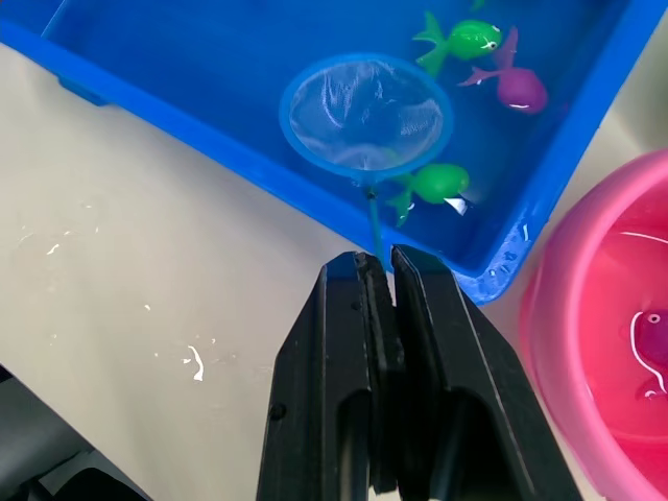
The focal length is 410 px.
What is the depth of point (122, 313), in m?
0.230
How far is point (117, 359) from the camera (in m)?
0.226
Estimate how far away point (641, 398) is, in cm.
17.6
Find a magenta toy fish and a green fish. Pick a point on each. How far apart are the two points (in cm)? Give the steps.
Magenta toy fish: at (520, 91), depth ≈ 19.4 cm
Green fish: at (434, 183), depth ≈ 18.9 cm
Gap across the image ≈ 6.2 cm
Depth gap = 19.4 − 18.9 = 0.5 cm
Distance = √(gap across the image² + depth gap²) = √(6.2² + 0.5²) = 6.2 cm
